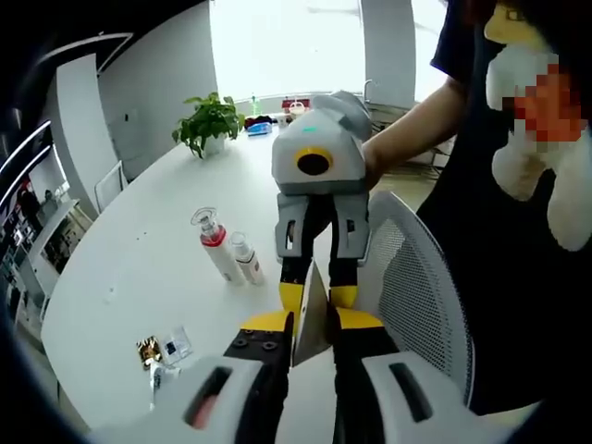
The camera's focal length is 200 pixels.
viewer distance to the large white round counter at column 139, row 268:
39 cm.
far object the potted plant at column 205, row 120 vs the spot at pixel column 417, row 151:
The potted plant at column 205, row 120.
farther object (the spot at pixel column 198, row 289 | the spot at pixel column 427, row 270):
The spot at pixel column 198, row 289.
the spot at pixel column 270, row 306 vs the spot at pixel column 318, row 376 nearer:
The spot at pixel column 318, row 376.
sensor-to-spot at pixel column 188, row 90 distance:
185 cm.
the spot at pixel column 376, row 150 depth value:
24 cm.
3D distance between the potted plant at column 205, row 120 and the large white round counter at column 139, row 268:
72 cm.
